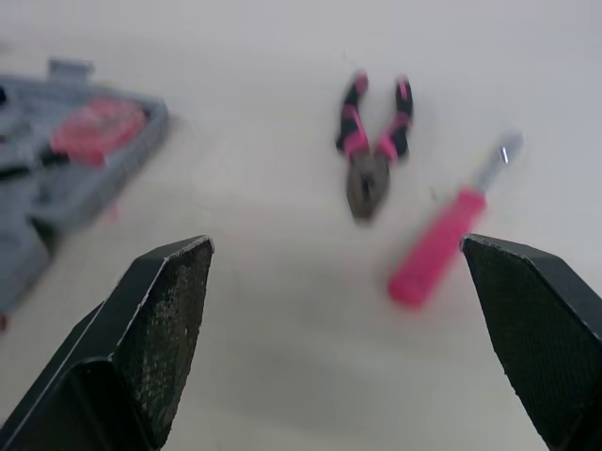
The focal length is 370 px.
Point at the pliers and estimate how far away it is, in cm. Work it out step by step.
Location: (369, 166)
Edges: (335, 141), (407, 151)
Size in pixels = √((407 − 335)² + (151 − 141)²) = 73 px
Real size ≈ 5.1 cm
Distance from the camera = focal length × real size ÷ size in pixels = 370 × 5.1 ÷ 73 = 25.8 cm
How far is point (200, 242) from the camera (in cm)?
9.3
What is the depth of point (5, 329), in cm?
17.9
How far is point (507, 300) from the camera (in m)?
0.079
